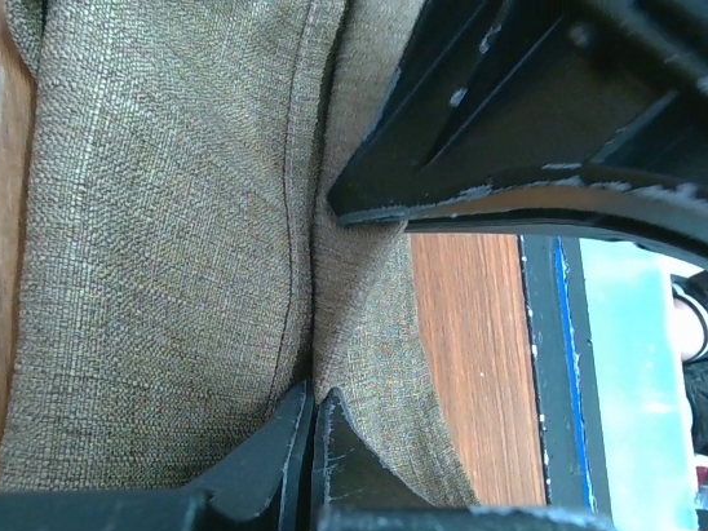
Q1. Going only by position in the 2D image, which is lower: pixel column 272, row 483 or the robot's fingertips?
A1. pixel column 272, row 483

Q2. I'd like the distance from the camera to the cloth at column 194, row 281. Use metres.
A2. about 0.119 m

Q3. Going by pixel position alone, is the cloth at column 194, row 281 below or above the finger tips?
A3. above

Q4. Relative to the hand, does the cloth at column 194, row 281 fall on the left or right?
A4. left

